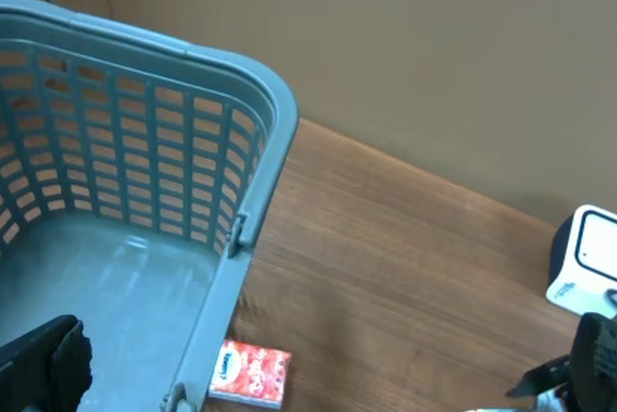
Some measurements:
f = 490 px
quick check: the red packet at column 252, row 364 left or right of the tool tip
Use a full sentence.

To line up with the red packet at column 252, row 364, the gripper must shift left.

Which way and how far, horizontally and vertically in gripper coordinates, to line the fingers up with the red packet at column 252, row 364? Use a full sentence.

The in-plane displacement from the gripper axis to the red packet at column 252, row 364 amounts to 7.9 centimeters left and 31.3 centimeters down.

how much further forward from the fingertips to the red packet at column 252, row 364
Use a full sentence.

The along-axis distance from the fingertips to the red packet at column 252, row 364 works out to 27.5 centimeters.

